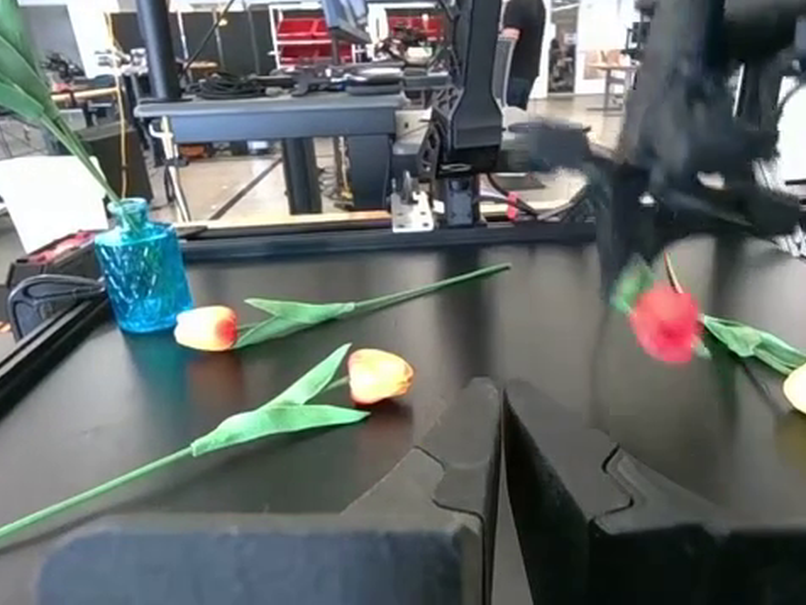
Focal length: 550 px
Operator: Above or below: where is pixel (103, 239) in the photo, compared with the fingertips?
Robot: above
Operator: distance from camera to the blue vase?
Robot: around 44.9cm
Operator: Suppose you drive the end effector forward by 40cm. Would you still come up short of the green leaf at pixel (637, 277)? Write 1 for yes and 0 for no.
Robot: 0
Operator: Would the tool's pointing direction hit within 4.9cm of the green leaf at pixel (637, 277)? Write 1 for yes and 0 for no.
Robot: 0
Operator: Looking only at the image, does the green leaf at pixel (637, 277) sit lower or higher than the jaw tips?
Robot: higher
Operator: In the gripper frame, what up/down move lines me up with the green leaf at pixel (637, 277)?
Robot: 4.8cm down
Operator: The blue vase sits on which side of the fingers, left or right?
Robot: left
